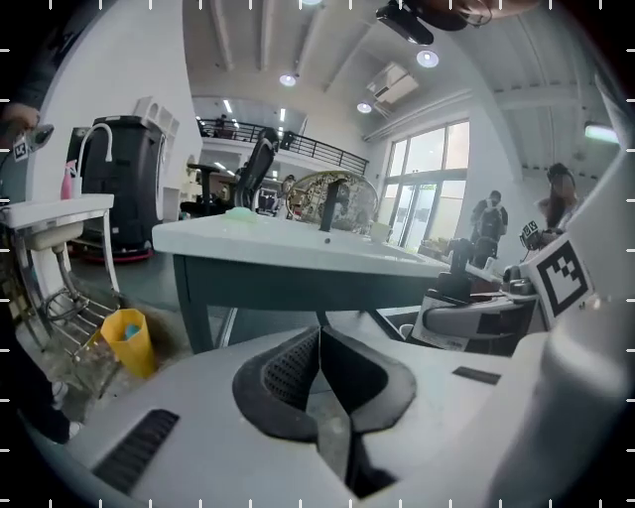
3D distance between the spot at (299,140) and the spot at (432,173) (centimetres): 480
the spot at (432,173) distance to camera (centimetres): 351
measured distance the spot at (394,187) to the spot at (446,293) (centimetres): 599
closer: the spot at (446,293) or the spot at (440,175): spot at (446,293)
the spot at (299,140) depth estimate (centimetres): 498
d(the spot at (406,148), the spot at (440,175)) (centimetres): 193
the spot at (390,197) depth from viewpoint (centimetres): 508
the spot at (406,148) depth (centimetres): 433
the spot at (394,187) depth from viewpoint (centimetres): 491
